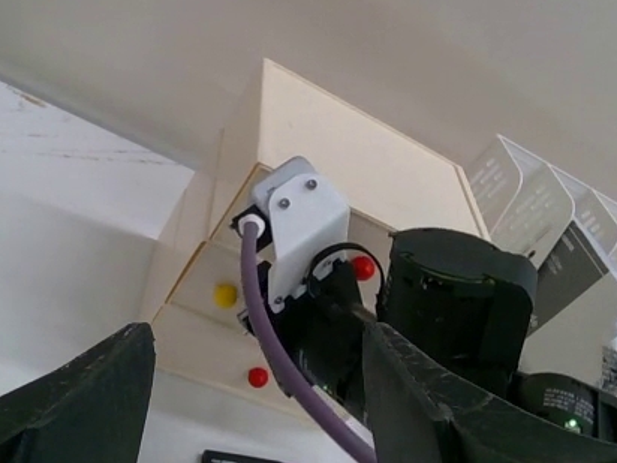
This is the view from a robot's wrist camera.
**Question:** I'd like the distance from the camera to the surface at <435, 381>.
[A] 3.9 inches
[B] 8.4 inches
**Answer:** [A]

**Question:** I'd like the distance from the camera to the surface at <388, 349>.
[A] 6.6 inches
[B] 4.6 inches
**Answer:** [B]

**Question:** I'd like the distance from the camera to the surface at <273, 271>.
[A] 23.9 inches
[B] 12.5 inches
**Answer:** [B]

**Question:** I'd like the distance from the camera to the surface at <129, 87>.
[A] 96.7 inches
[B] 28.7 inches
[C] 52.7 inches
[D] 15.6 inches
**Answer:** [B]

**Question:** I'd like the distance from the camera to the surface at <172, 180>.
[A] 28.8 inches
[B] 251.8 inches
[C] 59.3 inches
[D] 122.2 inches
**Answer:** [A]

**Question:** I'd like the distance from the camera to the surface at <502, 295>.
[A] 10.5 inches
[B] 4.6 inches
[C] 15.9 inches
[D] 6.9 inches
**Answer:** [A]

